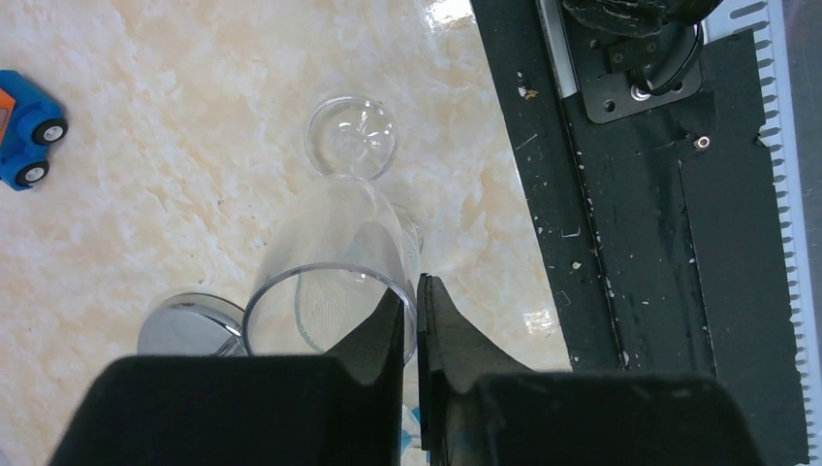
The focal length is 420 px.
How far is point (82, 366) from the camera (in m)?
0.454
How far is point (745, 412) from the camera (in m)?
0.321
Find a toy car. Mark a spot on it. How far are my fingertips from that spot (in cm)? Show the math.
Where the fingertips would meet: pixel (417, 287), depth ~ 14.9 cm
Toy car: pixel (32, 120), depth ~ 33.6 cm
Ahead = object depth - fingertip depth = 33.6 - 14.9 = 18.7 cm
Right of the fingertips ~ -31.3 cm
Down from the fingertips ~ -11.0 cm
Distance = sqrt(ahead**2 + right**2 + down**2) = sqrt(18.7**2 + (-31.3)**2 + (-11.0)**2) = 38.1 cm
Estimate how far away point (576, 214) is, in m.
0.322
